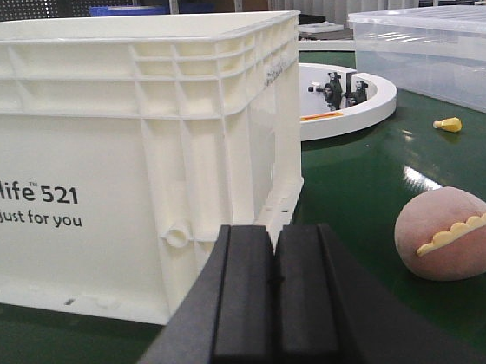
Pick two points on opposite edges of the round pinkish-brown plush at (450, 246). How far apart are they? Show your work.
Actual size ≈ 7.5 cm
Edges: (437, 189), (458, 279)
Apparent size = √((458 - 437)² + (279 - 189)²) = 92 px
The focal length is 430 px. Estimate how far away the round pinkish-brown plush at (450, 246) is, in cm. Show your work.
Distance from the camera = focal length · actual size / apparent size = 430 · 7.5 / 92 = 35.1 cm
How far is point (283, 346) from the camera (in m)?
0.075
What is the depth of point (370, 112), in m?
0.767
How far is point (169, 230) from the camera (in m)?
0.301
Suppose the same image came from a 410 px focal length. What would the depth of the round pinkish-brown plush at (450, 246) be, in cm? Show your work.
Distance from the camera = focal length · actual size / apparent size = 410 · 7.5 / 92 = 33.4 cm
